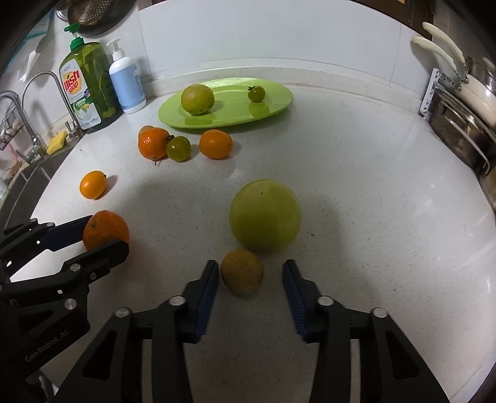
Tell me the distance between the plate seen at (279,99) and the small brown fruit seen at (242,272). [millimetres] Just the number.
269
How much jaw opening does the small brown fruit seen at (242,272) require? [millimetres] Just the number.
29
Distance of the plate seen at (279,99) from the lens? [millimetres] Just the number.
263
